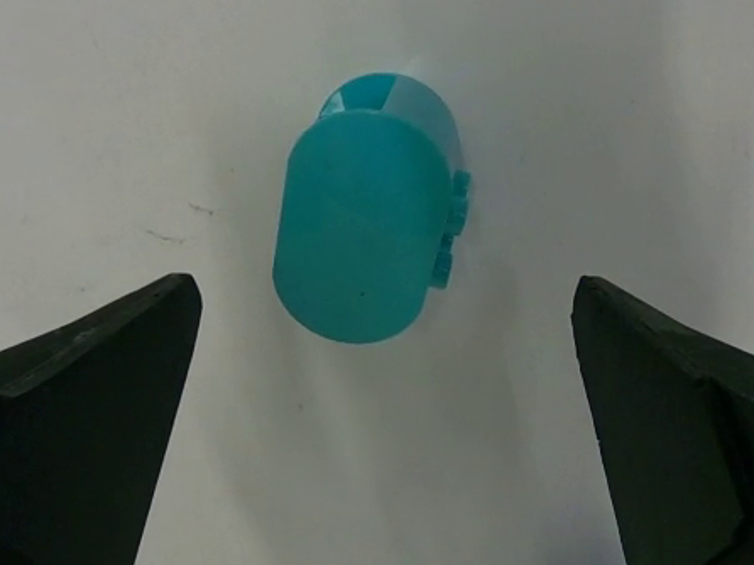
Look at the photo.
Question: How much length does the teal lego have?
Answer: I'd guess 6.7 cm.

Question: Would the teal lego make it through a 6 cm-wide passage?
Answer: Yes.

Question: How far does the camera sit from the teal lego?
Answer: The teal lego sits about 14.9 cm away.

